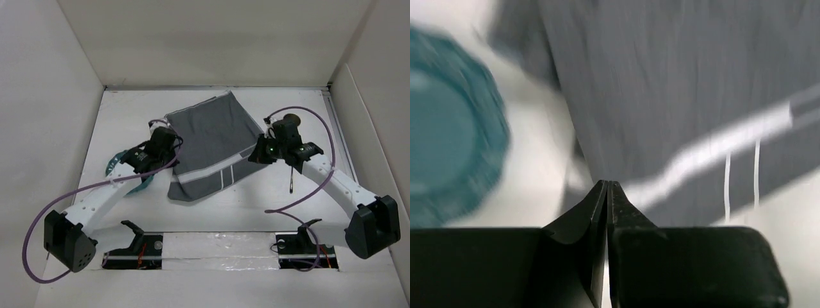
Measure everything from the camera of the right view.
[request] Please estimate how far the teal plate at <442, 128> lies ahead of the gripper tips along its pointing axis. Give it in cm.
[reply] Roughly 10.1 centimetres.
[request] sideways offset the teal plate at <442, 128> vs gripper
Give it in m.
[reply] I'd say 0.171 metres left.
